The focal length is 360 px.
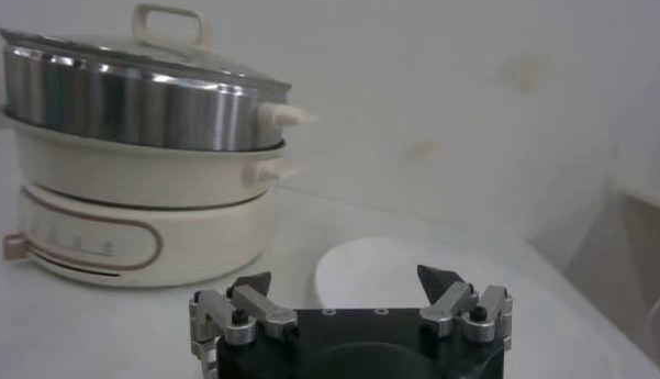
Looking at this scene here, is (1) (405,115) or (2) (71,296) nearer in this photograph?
(2) (71,296)

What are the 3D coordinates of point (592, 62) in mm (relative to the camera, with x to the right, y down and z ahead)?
(495, -240, 677)

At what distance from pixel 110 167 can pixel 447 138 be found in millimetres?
612

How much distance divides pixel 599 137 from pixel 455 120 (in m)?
0.28

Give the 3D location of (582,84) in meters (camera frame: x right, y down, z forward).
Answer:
(0.483, -0.202, 0.687)

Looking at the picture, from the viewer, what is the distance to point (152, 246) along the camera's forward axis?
338 mm

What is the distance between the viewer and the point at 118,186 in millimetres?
315

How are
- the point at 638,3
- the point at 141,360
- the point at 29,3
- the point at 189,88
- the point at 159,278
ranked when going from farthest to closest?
the point at 29,3, the point at 638,3, the point at 159,278, the point at 189,88, the point at 141,360

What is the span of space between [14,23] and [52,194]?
75.1 cm

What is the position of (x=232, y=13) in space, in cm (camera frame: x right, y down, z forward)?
(-20.0, -35.9, 73.8)

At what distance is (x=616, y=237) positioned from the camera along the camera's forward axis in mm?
729

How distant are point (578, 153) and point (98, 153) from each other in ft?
2.63

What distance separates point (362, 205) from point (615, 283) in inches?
21.22

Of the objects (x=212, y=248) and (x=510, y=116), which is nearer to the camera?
(x=212, y=248)

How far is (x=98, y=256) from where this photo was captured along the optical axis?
33.1cm

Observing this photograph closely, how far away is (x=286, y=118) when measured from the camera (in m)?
0.37

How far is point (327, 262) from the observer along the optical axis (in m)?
0.45

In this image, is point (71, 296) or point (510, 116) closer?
point (71, 296)

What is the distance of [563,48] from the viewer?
679mm

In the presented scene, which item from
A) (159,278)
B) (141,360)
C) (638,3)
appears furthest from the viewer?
(638,3)

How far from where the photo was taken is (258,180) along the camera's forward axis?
378mm

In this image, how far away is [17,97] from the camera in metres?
0.31

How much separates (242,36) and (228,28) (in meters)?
0.03
